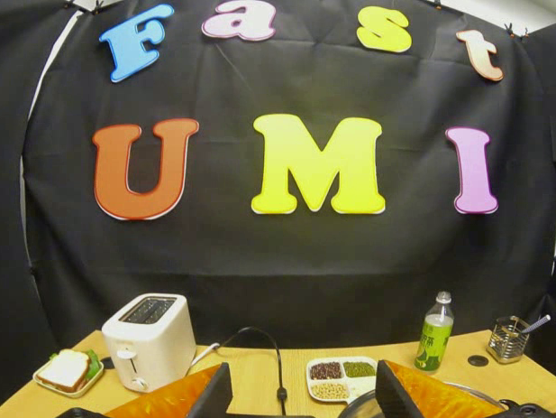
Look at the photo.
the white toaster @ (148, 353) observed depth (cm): 38
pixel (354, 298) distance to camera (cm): 68
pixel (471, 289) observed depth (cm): 64
